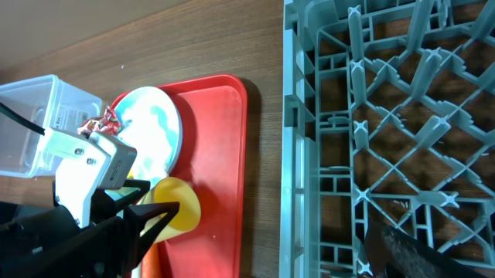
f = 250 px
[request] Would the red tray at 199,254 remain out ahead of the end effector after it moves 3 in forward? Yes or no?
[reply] Yes.
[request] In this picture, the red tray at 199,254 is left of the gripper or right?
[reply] Left.
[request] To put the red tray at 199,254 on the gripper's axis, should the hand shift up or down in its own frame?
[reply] Down.
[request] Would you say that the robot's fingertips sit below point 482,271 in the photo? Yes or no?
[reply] No.
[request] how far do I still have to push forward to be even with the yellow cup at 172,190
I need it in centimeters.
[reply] Approx. 19.2 cm.
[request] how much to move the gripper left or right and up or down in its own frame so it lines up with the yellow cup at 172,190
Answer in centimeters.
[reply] Left by 9.4 cm, then down by 12.3 cm.
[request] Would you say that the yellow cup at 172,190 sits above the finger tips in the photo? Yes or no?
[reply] Yes.
